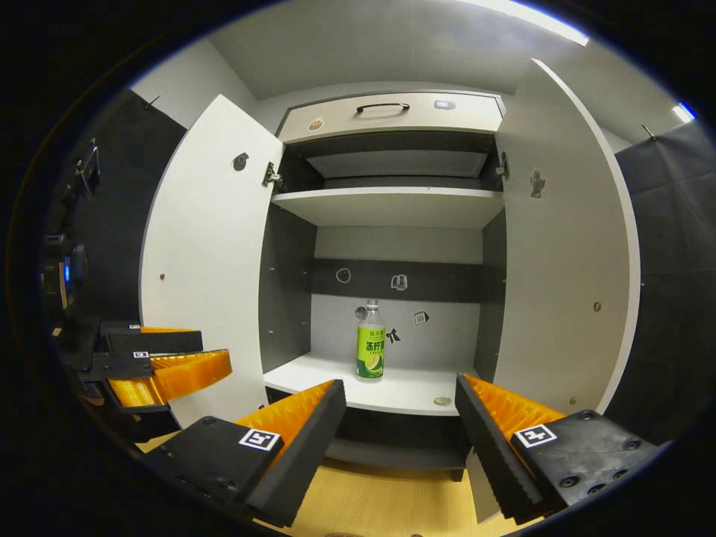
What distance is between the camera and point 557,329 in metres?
0.17

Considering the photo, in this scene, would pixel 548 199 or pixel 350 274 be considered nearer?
pixel 548 199

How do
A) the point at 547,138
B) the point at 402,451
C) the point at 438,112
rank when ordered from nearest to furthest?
the point at 547,138
the point at 438,112
the point at 402,451

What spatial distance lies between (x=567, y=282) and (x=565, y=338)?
0.06 m

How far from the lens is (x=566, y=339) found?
5.78 inches

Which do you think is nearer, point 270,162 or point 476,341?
point 270,162

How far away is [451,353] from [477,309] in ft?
0.51

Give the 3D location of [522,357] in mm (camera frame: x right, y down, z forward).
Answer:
(208, 132, 234)

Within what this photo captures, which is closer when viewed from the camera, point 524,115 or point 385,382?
point 524,115

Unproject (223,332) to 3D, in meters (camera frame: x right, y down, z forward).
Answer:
(-0.236, 0.119, 0.351)

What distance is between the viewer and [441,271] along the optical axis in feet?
1.97

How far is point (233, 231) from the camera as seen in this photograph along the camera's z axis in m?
0.37

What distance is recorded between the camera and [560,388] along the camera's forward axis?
134 millimetres

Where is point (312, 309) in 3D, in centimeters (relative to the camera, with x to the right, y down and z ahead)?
(-13.9, 13.8, 69.0)

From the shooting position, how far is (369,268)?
0.65 meters

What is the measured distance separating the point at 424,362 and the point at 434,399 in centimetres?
20.6

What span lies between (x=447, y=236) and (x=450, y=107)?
0.38m

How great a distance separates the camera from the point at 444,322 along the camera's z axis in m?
0.59

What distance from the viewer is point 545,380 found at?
0.17 m

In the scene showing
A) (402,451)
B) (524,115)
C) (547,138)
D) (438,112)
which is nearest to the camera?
(547,138)

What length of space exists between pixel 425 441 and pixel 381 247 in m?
0.64

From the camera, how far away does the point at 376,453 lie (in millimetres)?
436

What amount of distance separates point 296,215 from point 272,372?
0.43 metres
